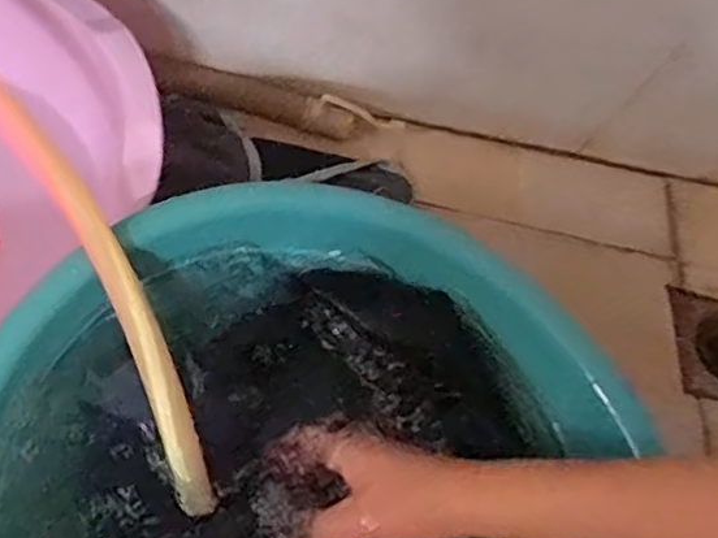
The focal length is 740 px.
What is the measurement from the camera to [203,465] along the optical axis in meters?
0.47

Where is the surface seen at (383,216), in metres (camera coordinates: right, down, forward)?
(0.013, -0.039, 0.538)

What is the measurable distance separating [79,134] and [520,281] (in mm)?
397

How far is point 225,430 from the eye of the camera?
1.606 ft

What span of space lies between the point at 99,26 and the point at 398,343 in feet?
1.08

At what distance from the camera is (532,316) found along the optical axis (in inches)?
21.27

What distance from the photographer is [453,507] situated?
480 mm

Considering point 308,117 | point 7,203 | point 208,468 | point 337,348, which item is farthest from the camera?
point 308,117

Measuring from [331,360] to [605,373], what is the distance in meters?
0.17

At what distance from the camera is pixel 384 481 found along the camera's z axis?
49.9 cm

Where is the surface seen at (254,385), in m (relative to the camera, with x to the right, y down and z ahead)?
(-0.073, 0.077, 0.509)

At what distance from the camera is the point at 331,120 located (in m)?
0.75

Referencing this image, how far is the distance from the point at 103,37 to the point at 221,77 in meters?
0.20

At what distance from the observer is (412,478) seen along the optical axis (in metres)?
0.50

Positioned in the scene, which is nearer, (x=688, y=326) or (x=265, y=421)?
(x=265, y=421)

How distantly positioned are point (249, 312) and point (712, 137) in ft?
1.81

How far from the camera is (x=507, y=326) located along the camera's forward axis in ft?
1.80

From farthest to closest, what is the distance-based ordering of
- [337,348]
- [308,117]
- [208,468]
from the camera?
1. [308,117]
2. [337,348]
3. [208,468]

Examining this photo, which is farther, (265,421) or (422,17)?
(422,17)

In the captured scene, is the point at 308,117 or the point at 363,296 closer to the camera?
the point at 363,296

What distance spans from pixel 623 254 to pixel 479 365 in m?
0.34

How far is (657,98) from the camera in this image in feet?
2.58

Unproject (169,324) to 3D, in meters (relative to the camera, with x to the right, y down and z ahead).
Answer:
(-0.130, 0.038, 0.500)
